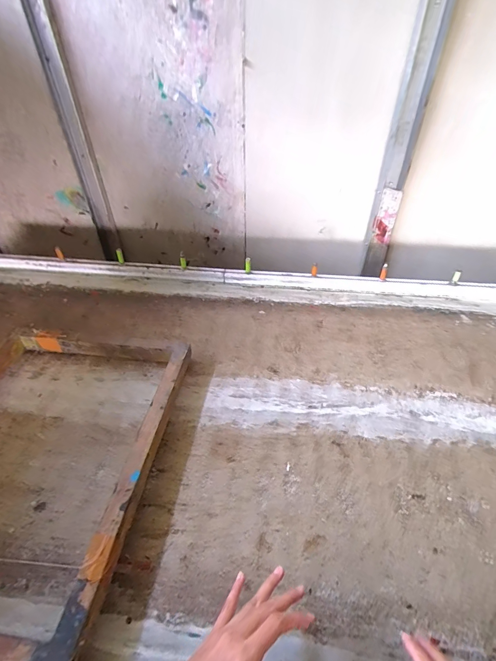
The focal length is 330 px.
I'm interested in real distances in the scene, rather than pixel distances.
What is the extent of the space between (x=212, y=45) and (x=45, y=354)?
965 millimetres

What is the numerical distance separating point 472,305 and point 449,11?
75.3 cm

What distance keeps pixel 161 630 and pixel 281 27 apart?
1307mm

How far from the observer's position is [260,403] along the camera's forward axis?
64.1cm

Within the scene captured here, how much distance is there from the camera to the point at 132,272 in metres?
0.963

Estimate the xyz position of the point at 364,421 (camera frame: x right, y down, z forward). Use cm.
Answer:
(21.5, 16.8, 60.6)

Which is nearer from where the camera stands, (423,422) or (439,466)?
(439,466)

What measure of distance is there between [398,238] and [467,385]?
723mm

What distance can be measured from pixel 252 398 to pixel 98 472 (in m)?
0.294

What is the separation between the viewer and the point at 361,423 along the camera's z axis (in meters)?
0.605

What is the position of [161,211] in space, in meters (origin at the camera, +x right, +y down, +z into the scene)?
(-0.341, -0.471, 1.302)

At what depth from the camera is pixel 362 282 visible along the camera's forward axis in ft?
3.013

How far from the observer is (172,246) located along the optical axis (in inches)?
54.92

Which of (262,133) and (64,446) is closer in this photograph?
(64,446)

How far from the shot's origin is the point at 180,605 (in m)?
0.410

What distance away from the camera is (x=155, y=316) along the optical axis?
84.6 centimetres

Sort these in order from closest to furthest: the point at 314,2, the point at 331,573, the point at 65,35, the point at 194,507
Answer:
1. the point at 331,573
2. the point at 194,507
3. the point at 314,2
4. the point at 65,35

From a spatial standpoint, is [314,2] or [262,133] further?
[262,133]

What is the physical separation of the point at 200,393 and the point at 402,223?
3.224 ft

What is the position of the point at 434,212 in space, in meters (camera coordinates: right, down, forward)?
(0.665, -0.420, 1.177)

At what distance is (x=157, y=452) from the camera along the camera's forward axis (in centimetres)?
56.5

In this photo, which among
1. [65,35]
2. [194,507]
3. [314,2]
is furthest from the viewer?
[65,35]

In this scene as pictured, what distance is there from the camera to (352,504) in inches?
19.62
